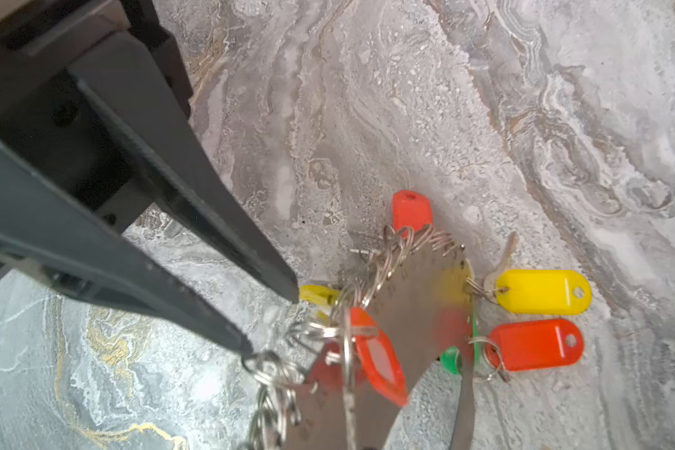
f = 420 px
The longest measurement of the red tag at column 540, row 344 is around four centimetres.
